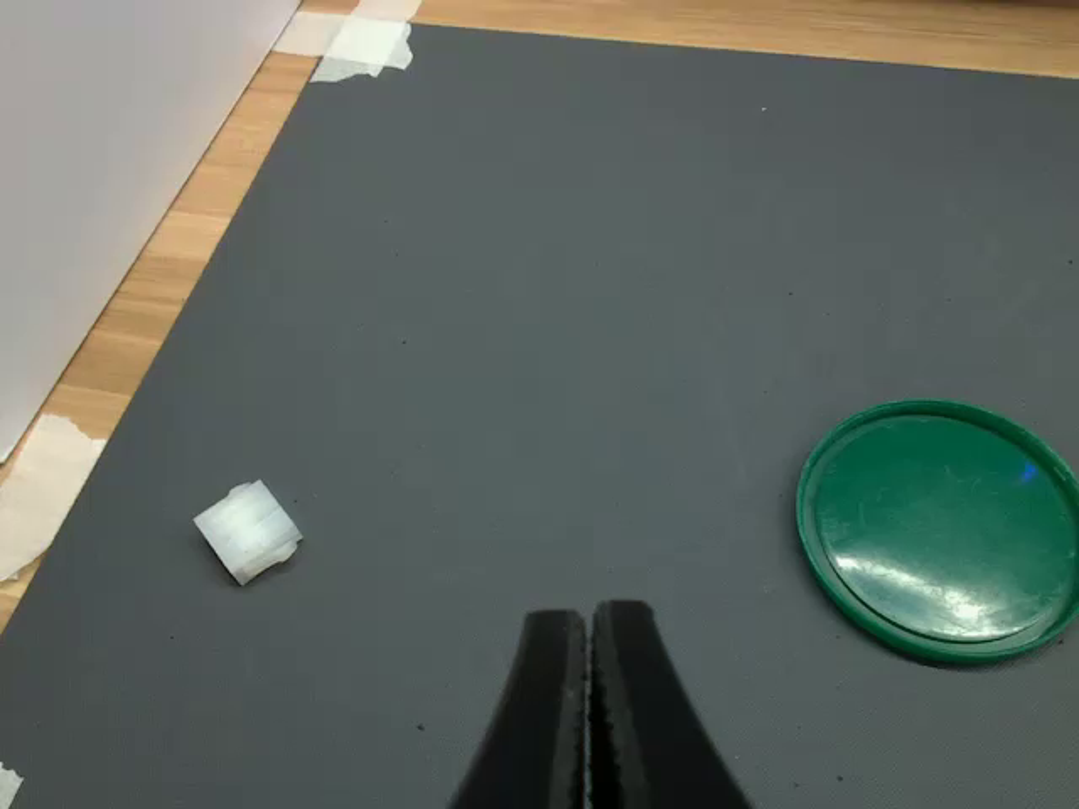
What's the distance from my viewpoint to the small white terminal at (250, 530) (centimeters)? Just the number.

33.0

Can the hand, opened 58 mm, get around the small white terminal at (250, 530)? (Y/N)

Y.

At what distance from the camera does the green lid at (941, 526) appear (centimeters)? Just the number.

31.5

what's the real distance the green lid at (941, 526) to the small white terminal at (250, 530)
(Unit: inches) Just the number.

8.5

